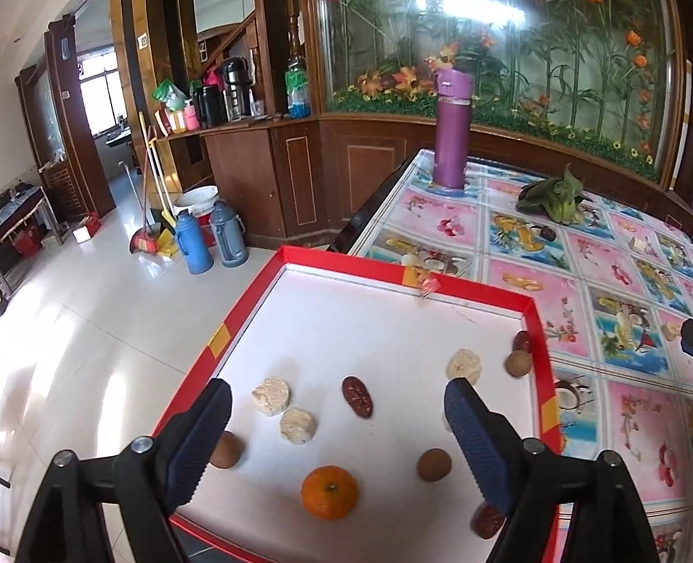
What is the depth value of point (x=136, y=362) in meters? Reply in plain English.
I'd say 1.134 metres.
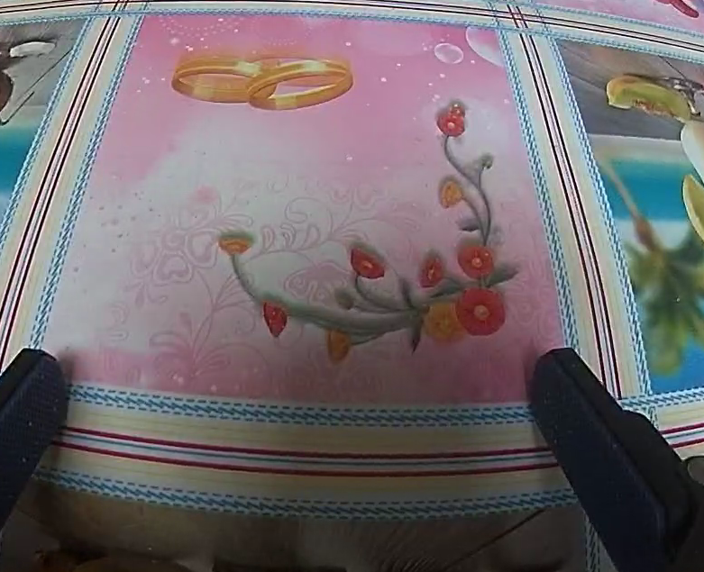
What is the depth value of point (x=123, y=102) in meters? Reply in plain English.
I'd say 0.148 metres.
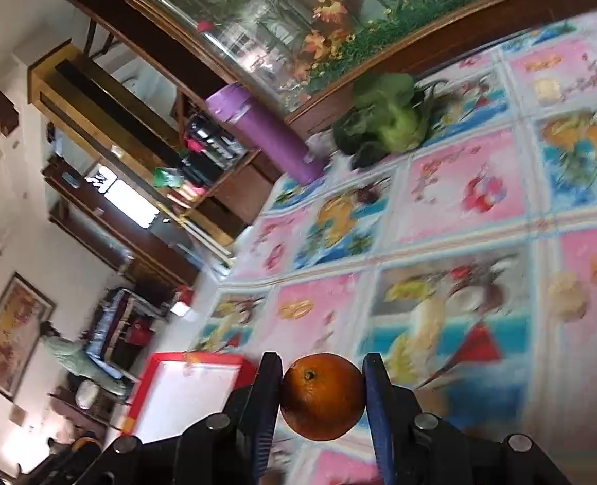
What is the depth value of point (x=207, y=146) in meters? Reply in plain English.
I'd say 1.815 metres.
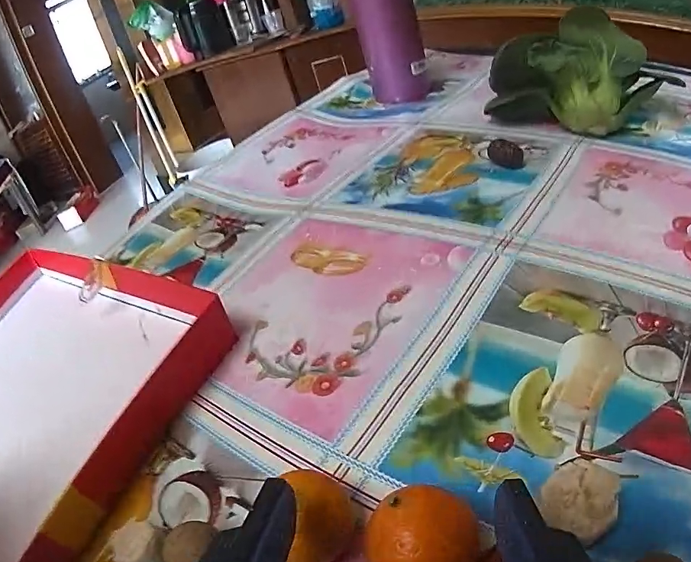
What is the depth value of point (x=576, y=236) in meters? Reply in plain English.
I'd say 0.229 metres.
